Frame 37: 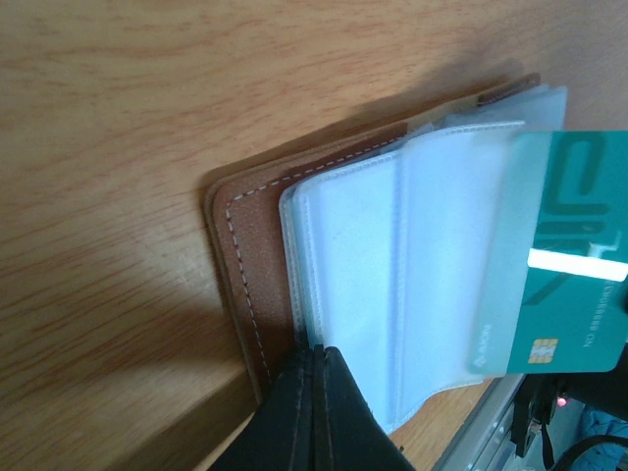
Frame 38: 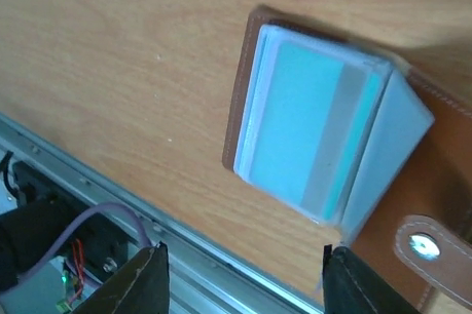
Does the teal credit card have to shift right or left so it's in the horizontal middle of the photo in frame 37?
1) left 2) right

1)

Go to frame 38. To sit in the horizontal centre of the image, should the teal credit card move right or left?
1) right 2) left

2)

